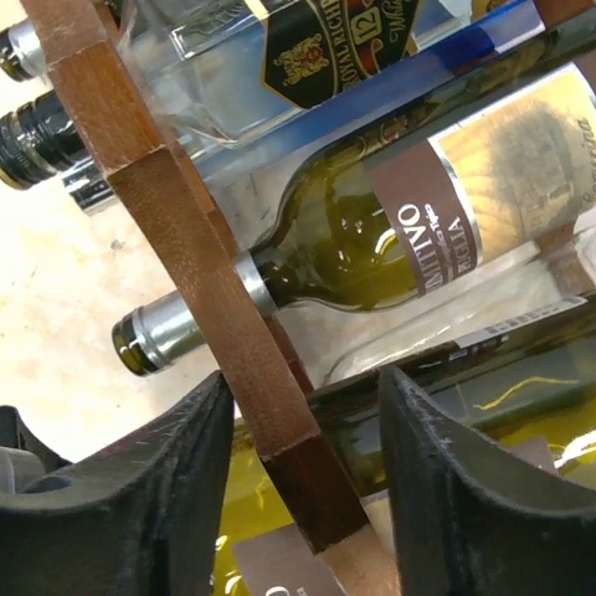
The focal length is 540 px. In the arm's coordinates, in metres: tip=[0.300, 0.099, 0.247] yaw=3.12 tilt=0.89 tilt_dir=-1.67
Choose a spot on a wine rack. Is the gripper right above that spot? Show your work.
Wine rack: pixel (144, 162)
Spot straight below the gripper: (307, 375)
Gap right in the image ≈ -0.039 m
Gap up in the image ≈ 0.050 m
Image right, in the arm's axes = (cos(yaw), sin(yaw)) = (cos(3.12), sin(3.12)) = (-1.000, 0.022)
Image up, in the arm's axes = (-sin(yaw), cos(yaw)) = (-0.022, -1.000)
Move = gap right * image right + gap up * image up = -0.039 * (-1.000, 0.022) + 0.050 * (-0.022, -1.000) = (0.038, -0.051) m
New position = tip + move = (0.300, 0.099) + (0.038, -0.051) = (0.338, 0.048) m
Length of the move = sqrt(0.038^2 + (-0.051)^2) = 0.064 m
Lined up (within 0.02 m)? 0.064 >= 0.02, so no
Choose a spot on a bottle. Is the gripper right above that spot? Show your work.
Bottle: pixel (498, 155)
Spot straight below the gripper: (307, 375)
Gap right in the image ≈ 0.070 m
Gap up in the image ≈ 0.074 m
Image right, in the arm's axes = (cos(yaw), sin(yaw)) = (cos(3.12), sin(3.12)) = (-1.000, 0.022)
Image up, in the arm's axes = (-sin(yaw), cos(yaw)) = (-0.022, -1.000)
Move = gap right * image right + gap up * image up = 0.070 * (-1.000, 0.022) + 0.074 * (-0.022, -1.000) = (-0.072, -0.072) m
New position = tip + move = (0.300, 0.099) + (-0.072, -0.072) = (0.228, 0.027) m
Length of the move = sqrt((-0.072)^2 + (-0.072)^2) = 0.102 m
Lined up (within 0.02 m)? 0.102 >= 0.02, so no
